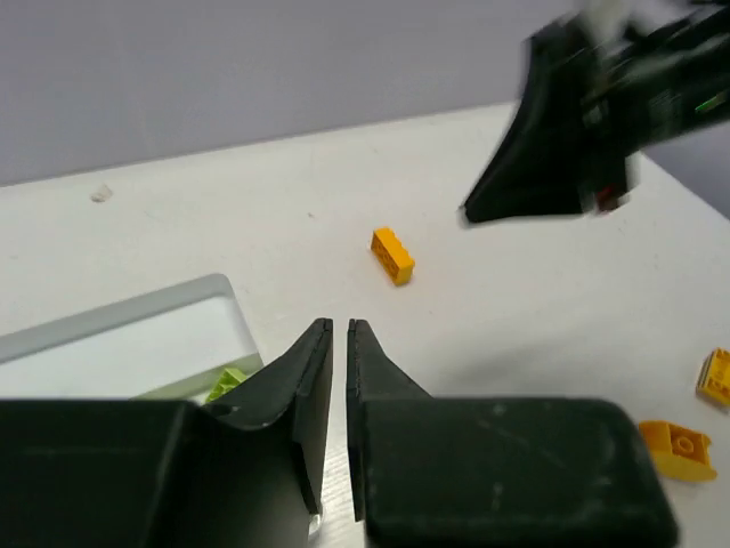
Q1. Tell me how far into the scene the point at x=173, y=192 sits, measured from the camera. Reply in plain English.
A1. The distance between the lens and the point at x=173, y=192 is 58.0 centimeters.

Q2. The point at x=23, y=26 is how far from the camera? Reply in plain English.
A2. Seen from the camera, the point at x=23, y=26 lies at a depth of 44.8 centimeters.

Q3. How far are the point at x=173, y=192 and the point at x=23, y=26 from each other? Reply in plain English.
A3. The distance separating the point at x=173, y=192 and the point at x=23, y=26 is roughly 21.7 centimeters.

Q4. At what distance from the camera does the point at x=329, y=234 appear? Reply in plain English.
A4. The point at x=329, y=234 sits 56.1 centimeters from the camera.

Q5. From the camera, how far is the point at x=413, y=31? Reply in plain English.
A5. The point at x=413, y=31 is at a depth of 63.1 centimeters.

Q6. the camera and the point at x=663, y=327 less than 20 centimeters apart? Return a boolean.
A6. False

